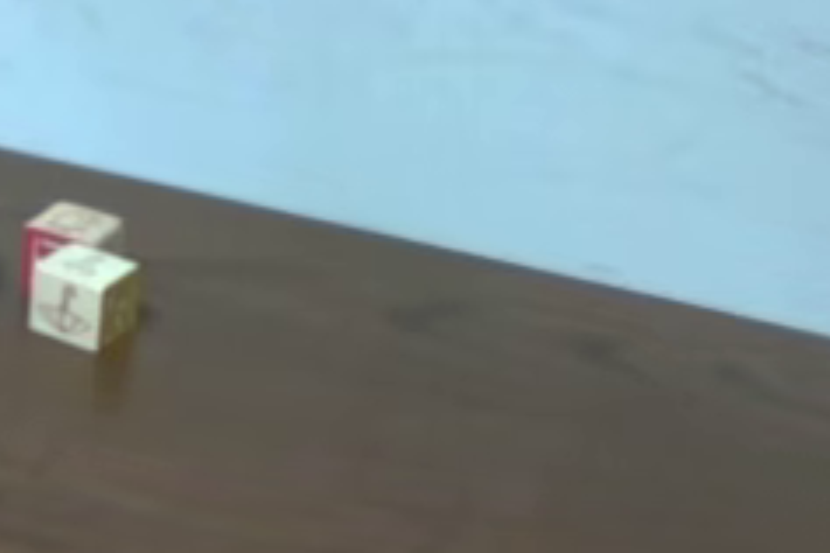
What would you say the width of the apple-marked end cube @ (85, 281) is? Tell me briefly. About 41 mm.
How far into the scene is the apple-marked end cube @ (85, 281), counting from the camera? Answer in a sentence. The camera is 443 mm from the apple-marked end cube @ (85, 281).
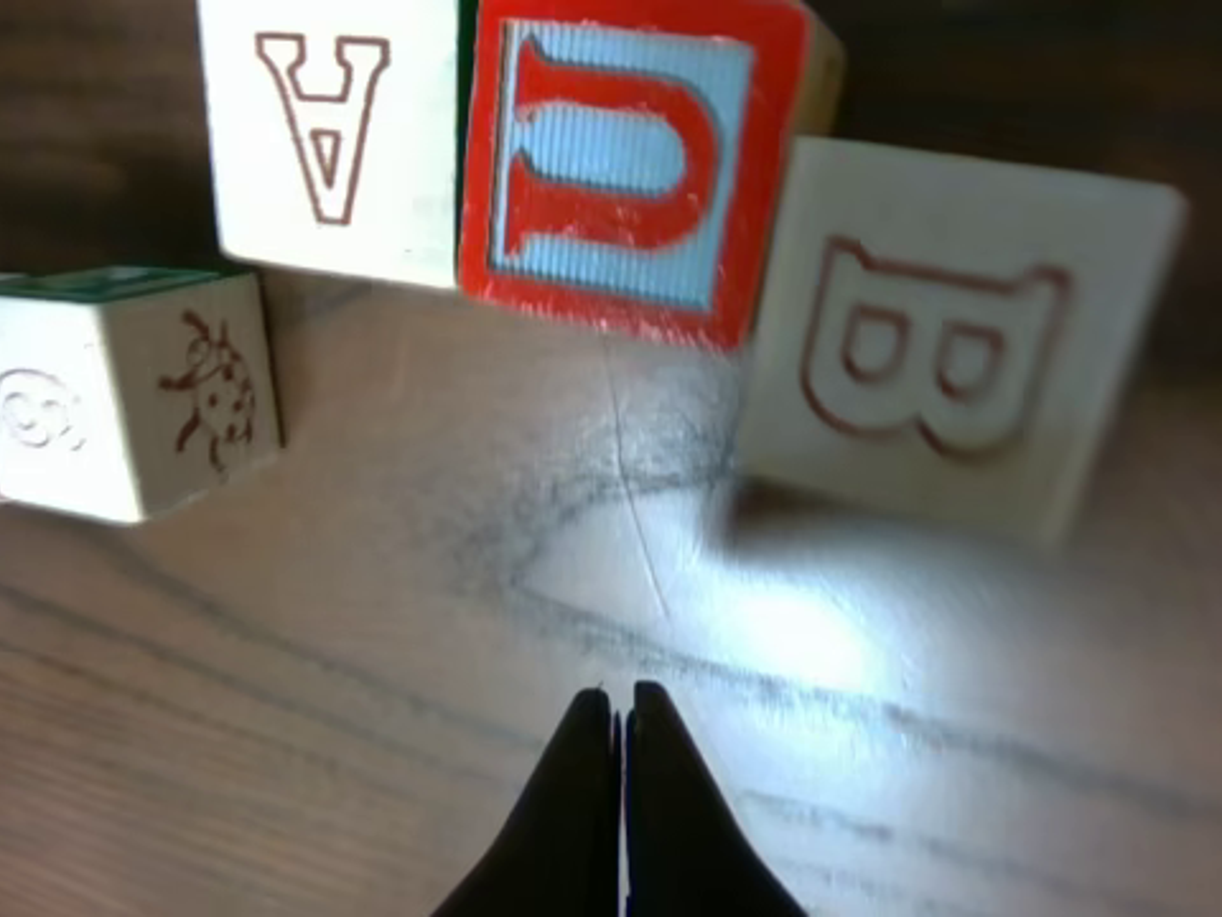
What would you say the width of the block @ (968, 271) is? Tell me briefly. About 29 mm.
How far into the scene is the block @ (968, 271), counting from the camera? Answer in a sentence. The camera is 66 mm from the block @ (968, 271).
